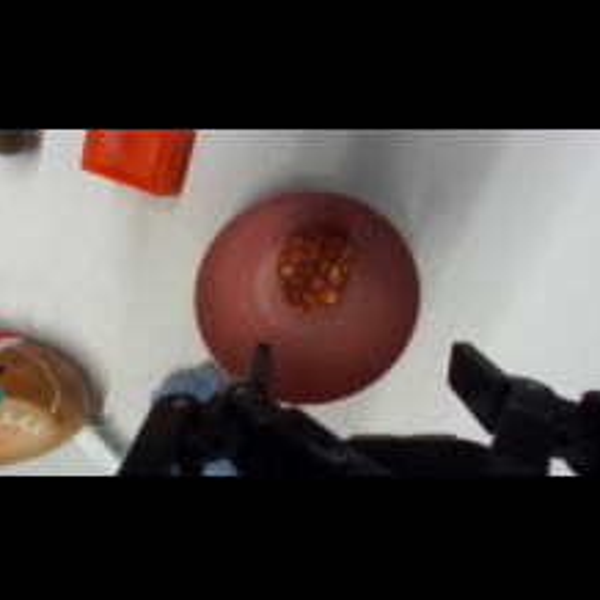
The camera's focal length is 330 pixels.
What's the depth of the spot at x=554, y=199 in this frame in m? Answer in JSON.
Answer:
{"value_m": 0.302}
What's the range from the camera to the small orange-red mottled ball at x=315, y=268 in m? Answer in JSON.
Answer:
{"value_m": 0.282}
Out of the spot at x=461, y=392 and the spot at x=293, y=185, which is closer in? Answer in JSON.
Answer:
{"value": "spot at x=461, y=392"}
How far is the spot at x=97, y=433 from where the picture was taken in m? Answer in JSON.
Answer:
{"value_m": 0.324}
Has the spot at x=125, y=218 got more than 0.1 meters of space between it and the camera? Answer in JSON.
Answer:
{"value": true}
Tell me how far into the scene the spot at x=293, y=229 sits, measured from the camera. Use m. Answer in JSON.
Answer:
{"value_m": 0.289}
What's the depth of the spot at x=337, y=312 in this frame in m? Answer in JSON.
Answer:
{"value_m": 0.317}
